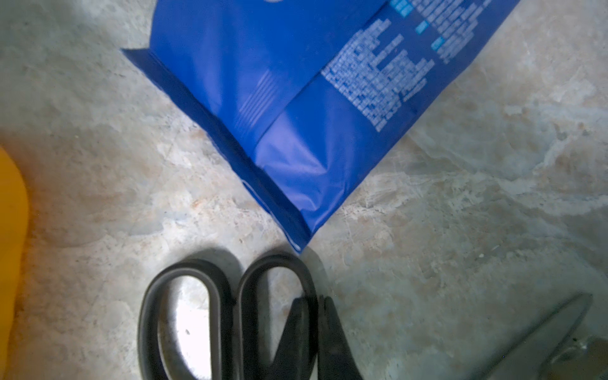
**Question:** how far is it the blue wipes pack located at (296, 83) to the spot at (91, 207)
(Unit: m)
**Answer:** 0.096 meters

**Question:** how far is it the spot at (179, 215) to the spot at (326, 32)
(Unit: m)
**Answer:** 0.090 meters

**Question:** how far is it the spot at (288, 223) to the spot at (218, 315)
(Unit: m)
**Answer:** 0.046 meters

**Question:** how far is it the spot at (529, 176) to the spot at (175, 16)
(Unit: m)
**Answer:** 0.176 meters

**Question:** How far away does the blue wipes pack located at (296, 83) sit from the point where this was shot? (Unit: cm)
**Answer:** 7.7 centimeters

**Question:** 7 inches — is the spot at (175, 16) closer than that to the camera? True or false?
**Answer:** true

